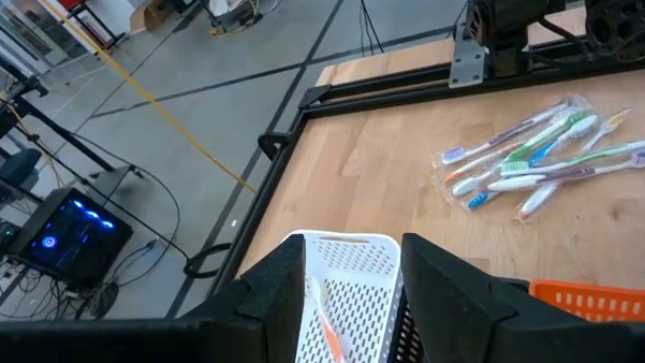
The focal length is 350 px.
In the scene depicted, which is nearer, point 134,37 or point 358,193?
point 358,193

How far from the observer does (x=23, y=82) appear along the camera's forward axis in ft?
7.26

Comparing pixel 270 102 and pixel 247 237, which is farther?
pixel 270 102

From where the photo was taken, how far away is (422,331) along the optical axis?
0.09 meters

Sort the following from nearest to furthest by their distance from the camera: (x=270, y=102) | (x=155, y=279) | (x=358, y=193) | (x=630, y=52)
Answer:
(x=630, y=52)
(x=358, y=193)
(x=155, y=279)
(x=270, y=102)

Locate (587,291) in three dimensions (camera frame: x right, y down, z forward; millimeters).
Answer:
(211, 88, 276)

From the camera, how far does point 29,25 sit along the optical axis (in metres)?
5.39

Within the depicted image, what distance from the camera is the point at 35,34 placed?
5.47 metres

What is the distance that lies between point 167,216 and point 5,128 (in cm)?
113.7

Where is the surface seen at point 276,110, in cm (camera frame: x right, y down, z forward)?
(-34.2, -52.7, 257.1)

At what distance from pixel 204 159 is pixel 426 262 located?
8.736 feet

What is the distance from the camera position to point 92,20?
6.15 m

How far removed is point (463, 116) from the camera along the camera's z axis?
20.74 inches

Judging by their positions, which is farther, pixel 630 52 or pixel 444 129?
pixel 444 129

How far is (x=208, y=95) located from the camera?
132.46 inches

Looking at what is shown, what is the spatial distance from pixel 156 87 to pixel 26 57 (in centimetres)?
294.7

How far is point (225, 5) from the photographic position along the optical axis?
14.605 ft

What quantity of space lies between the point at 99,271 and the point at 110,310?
36.7cm

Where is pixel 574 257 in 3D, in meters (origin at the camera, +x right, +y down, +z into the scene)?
(0.250, 0.075, 0.343)

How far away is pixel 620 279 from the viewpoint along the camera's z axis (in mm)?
315

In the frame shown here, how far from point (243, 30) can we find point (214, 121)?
71.85 inches

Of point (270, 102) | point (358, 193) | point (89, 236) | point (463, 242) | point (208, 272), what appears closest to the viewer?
point (463, 242)

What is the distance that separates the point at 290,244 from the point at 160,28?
707.5 centimetres
